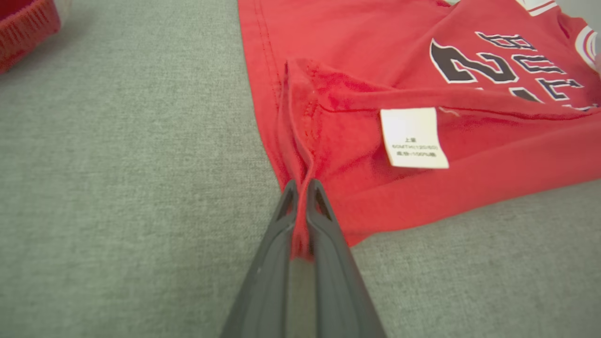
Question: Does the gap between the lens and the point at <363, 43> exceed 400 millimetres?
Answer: Nope

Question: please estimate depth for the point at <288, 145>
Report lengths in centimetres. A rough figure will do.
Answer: 11 centimetres

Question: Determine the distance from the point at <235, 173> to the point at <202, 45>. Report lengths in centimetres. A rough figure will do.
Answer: 9 centimetres

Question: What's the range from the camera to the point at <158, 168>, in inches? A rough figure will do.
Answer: 4 inches

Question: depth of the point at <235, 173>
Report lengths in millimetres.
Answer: 101 millimetres

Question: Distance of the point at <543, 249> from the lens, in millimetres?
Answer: 104 millimetres

